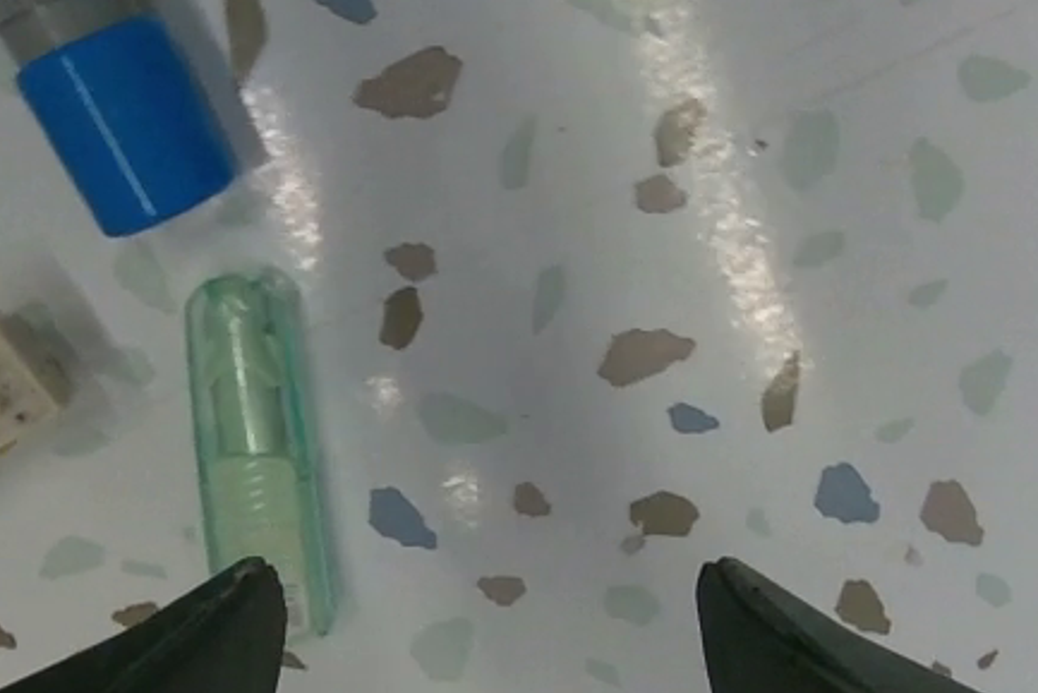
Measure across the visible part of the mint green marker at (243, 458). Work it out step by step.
True size ~ 2.5 cm
Endpoints: (199, 464), (315, 450)
Size in pixels = sqrt((315 - 199)**2 + (464 - 450)**2) = 117 px
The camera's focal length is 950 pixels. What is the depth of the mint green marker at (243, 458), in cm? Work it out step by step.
Distance from the camera = focal length * true size / size in pixels = 950 * 2.5 / 117 = 20.3 cm
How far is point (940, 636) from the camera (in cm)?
23.4
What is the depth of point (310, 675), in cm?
23.7
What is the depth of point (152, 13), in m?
0.163
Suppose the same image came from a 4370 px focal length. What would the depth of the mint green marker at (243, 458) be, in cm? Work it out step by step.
Distance from the camera = focal length * true size / size in pixels = 4370 * 2.5 / 117 = 93.4 cm
